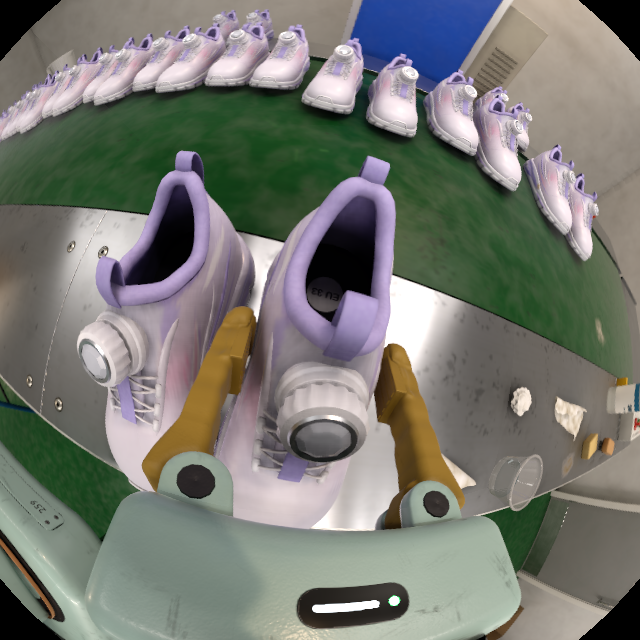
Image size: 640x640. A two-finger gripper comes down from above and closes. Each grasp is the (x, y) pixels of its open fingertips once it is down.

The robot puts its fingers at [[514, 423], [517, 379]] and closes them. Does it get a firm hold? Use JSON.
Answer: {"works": true}

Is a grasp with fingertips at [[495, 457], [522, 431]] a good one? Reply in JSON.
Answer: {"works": false, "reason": "misses"}

